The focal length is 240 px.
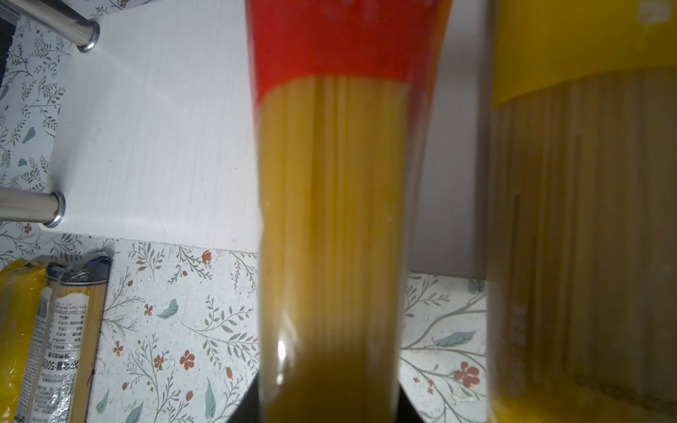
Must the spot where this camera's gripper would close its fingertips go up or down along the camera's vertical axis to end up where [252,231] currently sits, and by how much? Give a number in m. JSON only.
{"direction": "up", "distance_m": 0.035}

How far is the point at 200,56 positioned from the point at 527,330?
0.255 metres

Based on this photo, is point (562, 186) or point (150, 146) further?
point (150, 146)

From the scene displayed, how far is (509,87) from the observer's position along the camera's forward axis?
0.345ft

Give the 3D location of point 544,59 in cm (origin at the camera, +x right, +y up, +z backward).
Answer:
(8.8, 5.5, -9.6)

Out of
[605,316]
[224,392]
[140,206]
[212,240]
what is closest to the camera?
[605,316]

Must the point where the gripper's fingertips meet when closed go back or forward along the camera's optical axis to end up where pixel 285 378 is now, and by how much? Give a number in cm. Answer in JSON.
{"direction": "back", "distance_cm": 4.3}

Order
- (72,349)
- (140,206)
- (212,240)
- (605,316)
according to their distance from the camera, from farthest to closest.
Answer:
(72,349), (140,206), (212,240), (605,316)

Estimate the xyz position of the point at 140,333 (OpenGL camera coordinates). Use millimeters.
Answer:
(-196, -126, -250)

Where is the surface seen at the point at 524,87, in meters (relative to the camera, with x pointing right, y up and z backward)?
(0.084, 0.047, -0.100)

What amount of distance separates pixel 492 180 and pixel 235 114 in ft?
0.538

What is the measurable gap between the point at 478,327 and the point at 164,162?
0.261 m

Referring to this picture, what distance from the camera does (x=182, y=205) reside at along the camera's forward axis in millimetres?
174

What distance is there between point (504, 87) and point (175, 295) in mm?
305

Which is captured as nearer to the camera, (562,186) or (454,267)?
(562,186)

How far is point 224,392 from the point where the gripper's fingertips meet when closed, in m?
0.186

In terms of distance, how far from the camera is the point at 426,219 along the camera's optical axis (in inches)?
4.94

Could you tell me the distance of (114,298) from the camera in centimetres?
26.6

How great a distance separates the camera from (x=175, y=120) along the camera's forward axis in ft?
0.612

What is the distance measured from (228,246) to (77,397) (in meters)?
0.265

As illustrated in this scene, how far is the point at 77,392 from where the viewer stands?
0.805 ft

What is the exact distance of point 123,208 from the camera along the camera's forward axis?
19.0 cm

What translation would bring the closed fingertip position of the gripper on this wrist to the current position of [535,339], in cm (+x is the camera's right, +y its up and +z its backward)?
(7.9, 0.4, 0.6)

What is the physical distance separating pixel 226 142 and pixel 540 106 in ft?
0.575

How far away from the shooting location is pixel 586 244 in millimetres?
84

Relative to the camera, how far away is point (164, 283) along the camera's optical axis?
25.0 cm
